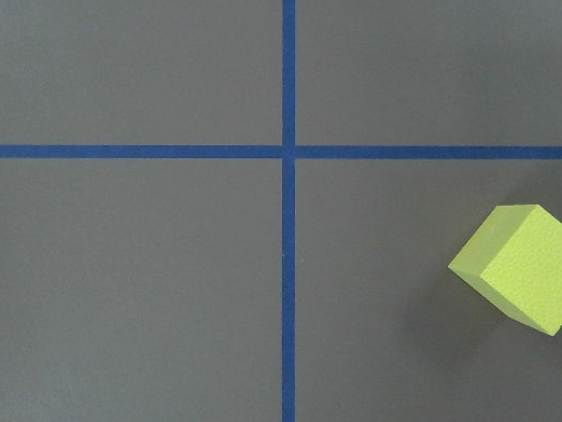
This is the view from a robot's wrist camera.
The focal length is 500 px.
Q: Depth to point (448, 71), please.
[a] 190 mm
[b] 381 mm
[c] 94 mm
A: b
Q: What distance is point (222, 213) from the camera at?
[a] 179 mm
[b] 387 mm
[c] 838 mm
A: b
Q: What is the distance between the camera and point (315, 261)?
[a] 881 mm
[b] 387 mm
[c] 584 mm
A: b
